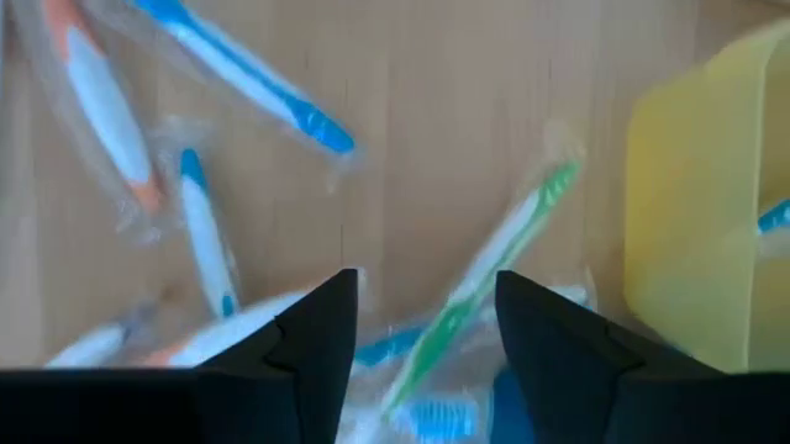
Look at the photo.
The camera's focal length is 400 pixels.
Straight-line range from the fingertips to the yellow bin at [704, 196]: 4 inches.
